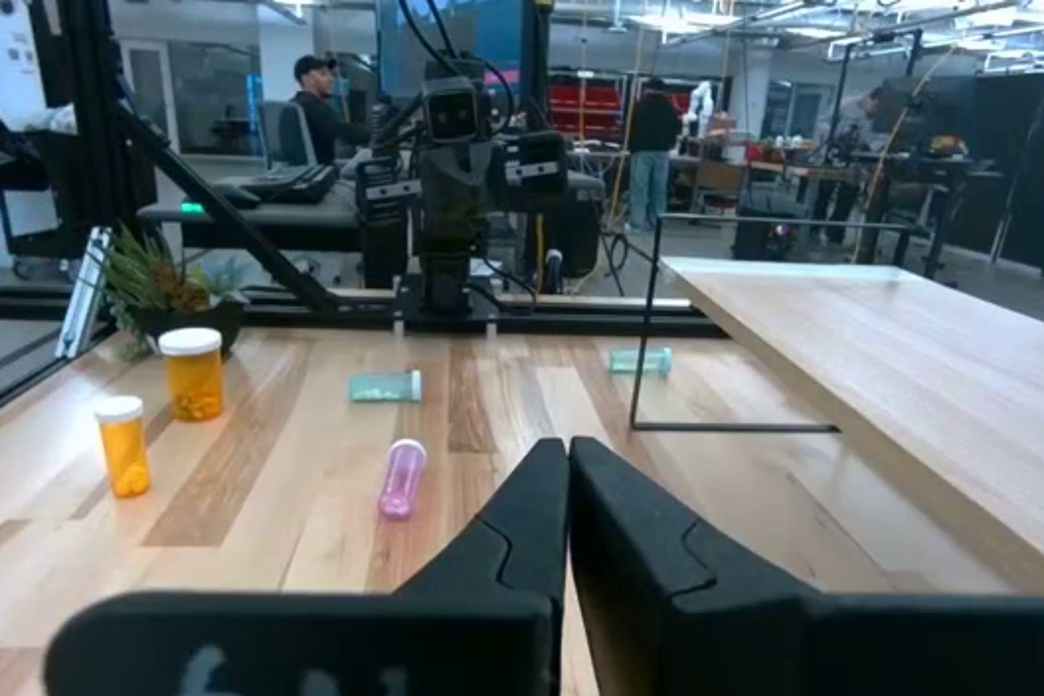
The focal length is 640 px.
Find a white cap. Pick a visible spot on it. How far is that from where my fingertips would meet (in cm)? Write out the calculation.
Where the fingertips would meet: at (568, 465), depth ≈ 10.9 cm
White cap: at (184, 343), depth ≈ 49.4 cm
Ahead = object depth - fingertip depth = 49.4 - 10.9 = 38.5 cm
Right of the fingertips ≈ -25.9 cm
Down from the fingertips ≈ -2.9 cm
Straight-line distance = sqrt(ahead^2 + right^2 + down^2) = sqrt(38.5^2 + (-25.9)^2 + (-2.9)^2) = 46.5 cm
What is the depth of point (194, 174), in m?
0.683
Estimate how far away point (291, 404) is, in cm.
55.1
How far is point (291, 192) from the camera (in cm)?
119.4
